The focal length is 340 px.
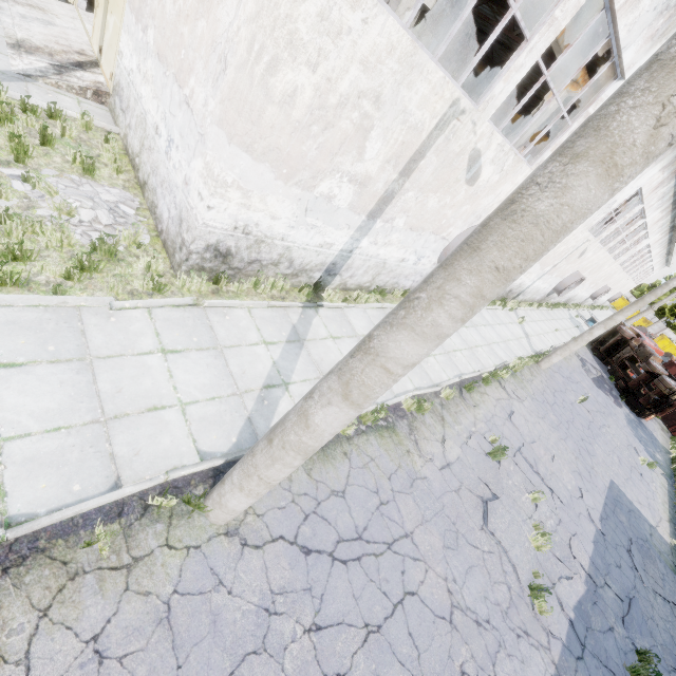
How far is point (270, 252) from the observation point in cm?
743

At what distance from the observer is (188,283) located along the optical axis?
6.58 metres

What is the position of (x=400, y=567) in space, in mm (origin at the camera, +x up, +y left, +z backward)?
(-3807, -1042, -5602)

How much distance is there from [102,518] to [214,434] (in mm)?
1667

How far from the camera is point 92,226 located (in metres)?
6.38

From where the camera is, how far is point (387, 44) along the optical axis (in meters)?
5.02

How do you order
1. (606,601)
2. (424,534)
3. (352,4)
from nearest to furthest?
(352,4) < (424,534) < (606,601)

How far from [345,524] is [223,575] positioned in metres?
2.06

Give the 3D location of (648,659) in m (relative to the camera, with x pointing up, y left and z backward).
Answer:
(-7.03, -6.78, -7.39)

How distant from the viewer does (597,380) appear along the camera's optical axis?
21.7 m

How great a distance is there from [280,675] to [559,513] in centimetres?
870

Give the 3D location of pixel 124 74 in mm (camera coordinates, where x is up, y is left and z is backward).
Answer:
(6396, 5191, -8203)

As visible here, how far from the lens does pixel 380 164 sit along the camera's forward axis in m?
6.88

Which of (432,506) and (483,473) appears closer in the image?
(432,506)

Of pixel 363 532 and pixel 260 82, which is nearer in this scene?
pixel 260 82

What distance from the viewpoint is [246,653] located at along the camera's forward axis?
12.6 feet

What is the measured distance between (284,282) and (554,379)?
587 inches

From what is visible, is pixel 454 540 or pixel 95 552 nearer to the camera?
pixel 95 552

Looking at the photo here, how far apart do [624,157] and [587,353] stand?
29.8 m

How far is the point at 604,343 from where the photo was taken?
27125 millimetres

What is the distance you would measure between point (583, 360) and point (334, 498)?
79.6 ft

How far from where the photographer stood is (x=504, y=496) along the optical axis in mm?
8336

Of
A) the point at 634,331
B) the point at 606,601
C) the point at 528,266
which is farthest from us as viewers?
the point at 634,331
